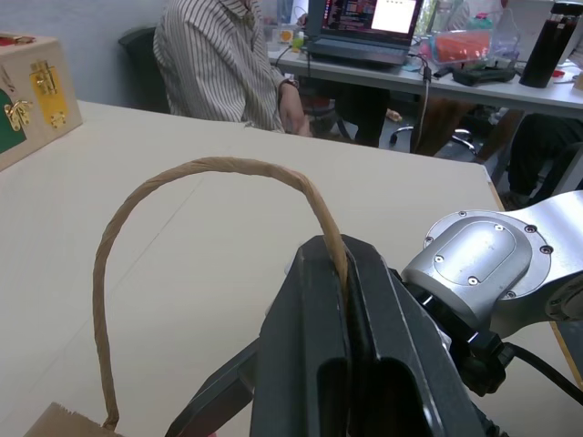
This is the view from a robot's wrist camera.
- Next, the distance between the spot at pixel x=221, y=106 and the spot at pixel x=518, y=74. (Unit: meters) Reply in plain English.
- Around 0.903 meters.
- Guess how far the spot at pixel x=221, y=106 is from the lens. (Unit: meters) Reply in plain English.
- The camera is 0.985 meters from the spot at pixel x=221, y=106.
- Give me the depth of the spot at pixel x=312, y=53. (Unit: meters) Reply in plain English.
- It's 1.194 meters away.
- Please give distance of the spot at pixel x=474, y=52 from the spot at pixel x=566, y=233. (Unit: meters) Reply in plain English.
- It's about 1.046 meters.
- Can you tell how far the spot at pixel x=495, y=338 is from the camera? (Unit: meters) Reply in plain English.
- Depth: 0.162 meters.
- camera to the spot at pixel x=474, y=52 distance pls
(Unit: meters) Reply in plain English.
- Depth: 1.023 meters.
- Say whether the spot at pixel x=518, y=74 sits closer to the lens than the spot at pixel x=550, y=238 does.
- No.
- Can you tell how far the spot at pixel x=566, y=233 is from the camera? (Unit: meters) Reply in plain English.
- The camera is 0.187 meters from the spot at pixel x=566, y=233.
